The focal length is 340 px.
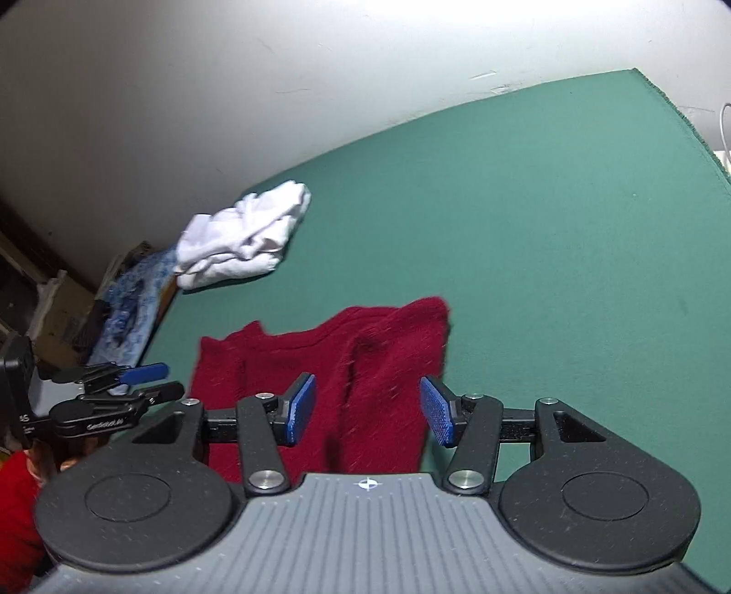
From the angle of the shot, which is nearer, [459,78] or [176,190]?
[459,78]

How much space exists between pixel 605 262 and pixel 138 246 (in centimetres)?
130.0

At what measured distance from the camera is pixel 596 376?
0.514 feet

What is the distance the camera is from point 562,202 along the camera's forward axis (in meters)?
0.237

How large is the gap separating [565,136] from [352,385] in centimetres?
31.6

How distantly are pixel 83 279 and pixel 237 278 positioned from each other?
5.271ft

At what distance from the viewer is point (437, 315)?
0.224m

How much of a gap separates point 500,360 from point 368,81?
1.402 ft

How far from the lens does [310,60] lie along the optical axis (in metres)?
0.409

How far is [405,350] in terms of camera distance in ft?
0.713

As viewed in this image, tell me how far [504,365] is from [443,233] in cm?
13.9

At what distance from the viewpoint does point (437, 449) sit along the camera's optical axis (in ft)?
0.547

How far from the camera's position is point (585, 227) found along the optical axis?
0.212 meters

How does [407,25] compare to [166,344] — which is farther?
[166,344]

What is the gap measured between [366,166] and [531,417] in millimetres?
422

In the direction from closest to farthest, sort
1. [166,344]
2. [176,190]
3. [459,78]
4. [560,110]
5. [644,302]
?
[644,302] → [560,110] → [459,78] → [166,344] → [176,190]

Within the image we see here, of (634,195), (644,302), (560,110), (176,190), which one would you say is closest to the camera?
(644,302)

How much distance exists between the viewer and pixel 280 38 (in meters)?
0.380

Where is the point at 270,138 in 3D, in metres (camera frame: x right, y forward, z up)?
(-0.175, 0.554, 0.290)

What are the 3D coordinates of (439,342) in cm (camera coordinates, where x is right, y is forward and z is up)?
(4.7, 21.6, -2.9)

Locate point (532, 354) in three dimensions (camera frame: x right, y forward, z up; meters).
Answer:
(0.102, 0.188, -0.035)

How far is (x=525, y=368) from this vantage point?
7.31 inches

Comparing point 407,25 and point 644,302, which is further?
point 407,25
